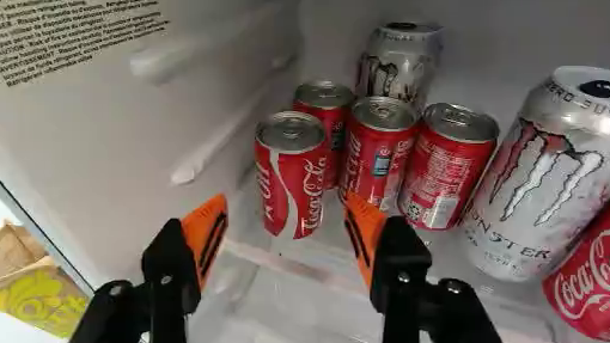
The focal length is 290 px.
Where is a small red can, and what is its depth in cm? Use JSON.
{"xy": [291, 147], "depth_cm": 20.2}
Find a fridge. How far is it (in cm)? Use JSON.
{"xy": [99, 34], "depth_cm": 13.4}
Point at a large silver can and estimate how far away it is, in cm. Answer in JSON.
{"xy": [583, 132], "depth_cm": 14.7}
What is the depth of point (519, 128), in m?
0.177
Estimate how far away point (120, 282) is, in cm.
12.1
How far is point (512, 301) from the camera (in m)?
0.214
